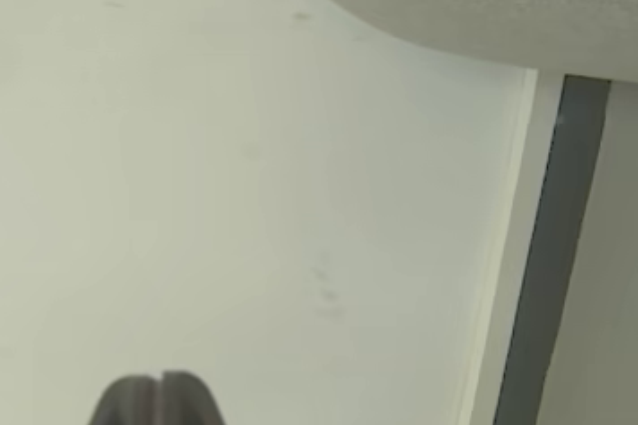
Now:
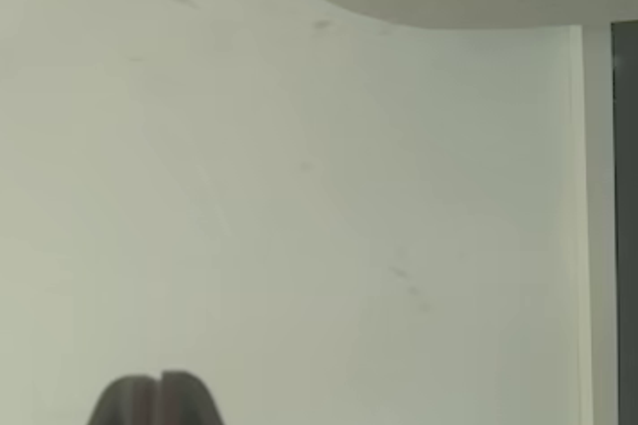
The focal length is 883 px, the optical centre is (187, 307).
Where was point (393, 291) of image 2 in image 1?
[313, 285]
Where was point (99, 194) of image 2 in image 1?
[51, 127]
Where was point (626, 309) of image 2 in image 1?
[519, 347]
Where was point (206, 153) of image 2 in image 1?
[165, 111]
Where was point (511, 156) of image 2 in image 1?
[448, 181]
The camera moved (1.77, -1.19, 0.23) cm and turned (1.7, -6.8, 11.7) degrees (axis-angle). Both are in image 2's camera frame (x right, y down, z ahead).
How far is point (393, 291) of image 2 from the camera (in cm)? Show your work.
In image 1: (313, 285)
Lens distortion: small
Without the rotation = (313, 285) rotated by (-1.7, 6.8, -11.7) degrees = (417, 274)
Parallax in x = 417 − 393 = 24 px
Pixels from centre = 417 − 187 = 230 px
Depth = (focal length × move right − pixels from centre × move ahead) ÷ parallax = (883 × 1.77 − 230 × 0.23) ÷ 24 = (1562.91 − 52.9) ÷ 24 = 1510.01 ÷ 24 = 62.9 cm
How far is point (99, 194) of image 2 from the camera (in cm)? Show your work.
In image 1: (51, 127)
Lens distortion: small
Without the rotation = (51, 127) rotated by (-1.7, 6.8, -11.7) degrees = (126, 176)
Parallax in x = 126 − 99 = 27 px
Pixels from centre = 126 − 187 = -61 px
Depth = (focal length × move right − pixels from centre × move ahead) ÷ parallax = (883 × 1.77 − (-61) × 0.23) ÷ 27 = (1562.91 − (-14.03)) ÷ 27 = 1576.94 ÷ 27 = 58.4 cm
